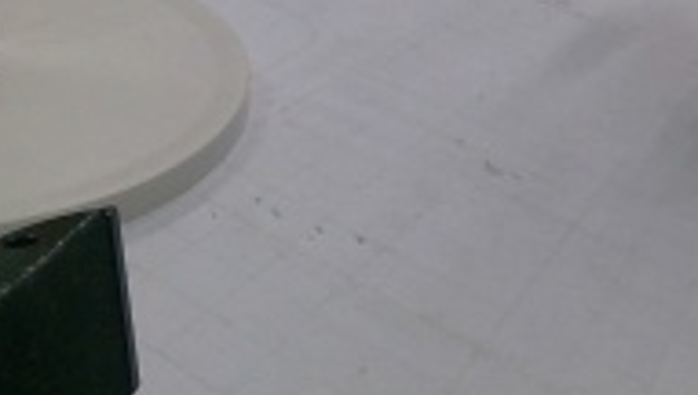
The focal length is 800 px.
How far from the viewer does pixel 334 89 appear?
0.350m

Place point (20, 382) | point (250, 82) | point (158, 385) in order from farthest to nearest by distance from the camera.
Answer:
point (250, 82), point (158, 385), point (20, 382)

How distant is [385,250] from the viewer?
26.8cm

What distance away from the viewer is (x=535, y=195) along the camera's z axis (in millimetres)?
304

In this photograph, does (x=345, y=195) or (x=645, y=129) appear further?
(x=645, y=129)

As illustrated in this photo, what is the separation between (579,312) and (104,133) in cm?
17.3

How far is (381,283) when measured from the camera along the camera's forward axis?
10.03 inches

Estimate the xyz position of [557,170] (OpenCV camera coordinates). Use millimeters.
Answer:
(86, -11, 321)

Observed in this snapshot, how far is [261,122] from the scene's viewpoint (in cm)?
32.3

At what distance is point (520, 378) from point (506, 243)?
6.2 cm

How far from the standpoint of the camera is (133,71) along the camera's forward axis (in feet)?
1.052

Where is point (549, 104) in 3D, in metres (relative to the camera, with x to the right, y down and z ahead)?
(0.095, -0.044, 0.367)

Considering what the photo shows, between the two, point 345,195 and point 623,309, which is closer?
point 623,309

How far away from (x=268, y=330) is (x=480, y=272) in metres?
0.075

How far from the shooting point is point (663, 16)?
482mm

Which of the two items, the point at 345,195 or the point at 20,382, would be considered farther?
the point at 345,195

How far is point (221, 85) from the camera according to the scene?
12.64 inches

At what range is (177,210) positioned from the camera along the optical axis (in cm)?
27.2

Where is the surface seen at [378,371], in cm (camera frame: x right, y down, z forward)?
(0.9, 4.9, 22.5)

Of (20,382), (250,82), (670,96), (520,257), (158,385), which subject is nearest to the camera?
(20,382)

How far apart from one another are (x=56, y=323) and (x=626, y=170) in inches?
11.45

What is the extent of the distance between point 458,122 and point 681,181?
9.9 centimetres

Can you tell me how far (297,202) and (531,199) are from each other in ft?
0.297
